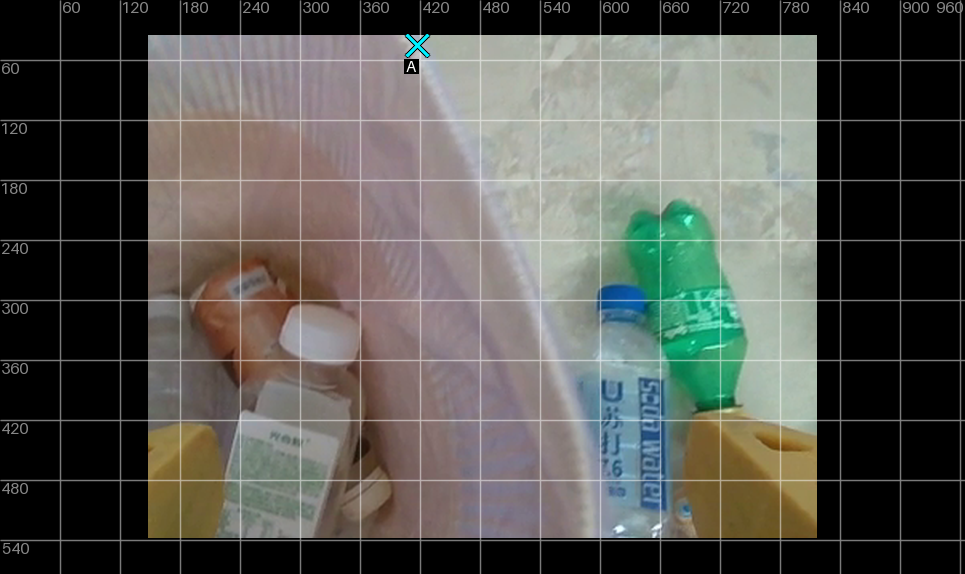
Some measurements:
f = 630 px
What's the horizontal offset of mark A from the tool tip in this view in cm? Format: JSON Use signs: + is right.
{"right_cm": -0.8}

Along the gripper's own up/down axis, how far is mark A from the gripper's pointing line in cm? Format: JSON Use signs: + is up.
{"up_cm": 4.1}

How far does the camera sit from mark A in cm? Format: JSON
{"value_cm": 16.3}

